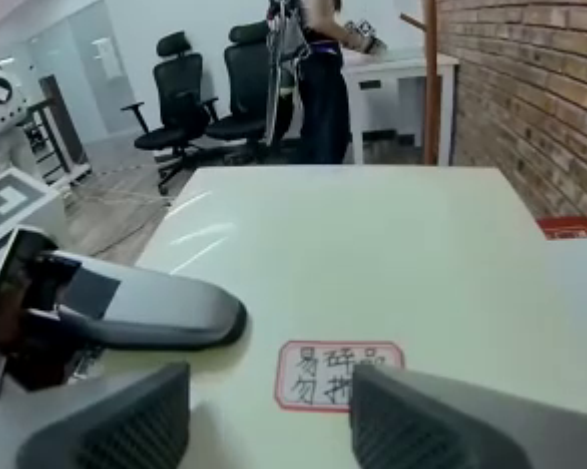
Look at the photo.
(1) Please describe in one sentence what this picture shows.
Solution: The picture shows a gripper's view over a pale tabletop bearing a red-bordered label with Chinese characters, with office chairs and a standing person in the background.
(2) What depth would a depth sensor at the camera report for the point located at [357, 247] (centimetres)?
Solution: 14cm
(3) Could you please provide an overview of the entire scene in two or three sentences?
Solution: A pale, glossy table fills much of the view, with dark gripper fingertips at the bottom edge and a grey and black device extending in from the left. Behind the table, a person in dark trousers stands beside a white table, near two black office chairs. A brick wall runs along the right side of the room.
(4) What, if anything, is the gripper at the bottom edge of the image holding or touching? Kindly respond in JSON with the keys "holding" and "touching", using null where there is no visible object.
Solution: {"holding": null, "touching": null}
